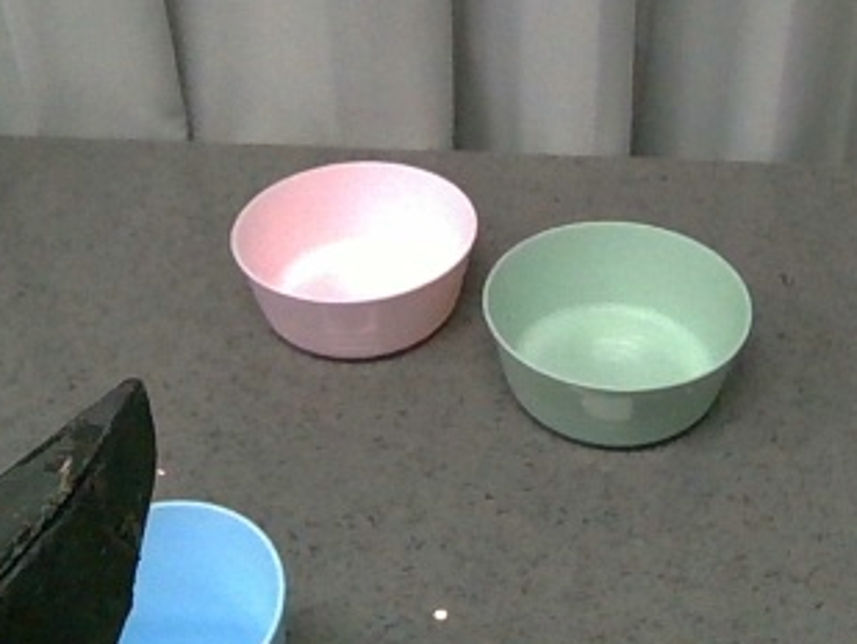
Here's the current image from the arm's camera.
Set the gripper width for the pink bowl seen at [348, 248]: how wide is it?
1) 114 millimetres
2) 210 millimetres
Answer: 1
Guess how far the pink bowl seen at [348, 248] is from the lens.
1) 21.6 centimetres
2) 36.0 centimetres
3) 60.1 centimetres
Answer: 3
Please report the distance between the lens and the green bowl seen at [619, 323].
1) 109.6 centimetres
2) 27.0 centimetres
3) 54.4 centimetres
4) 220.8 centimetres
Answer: 3
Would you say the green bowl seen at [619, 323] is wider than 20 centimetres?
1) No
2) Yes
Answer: 1
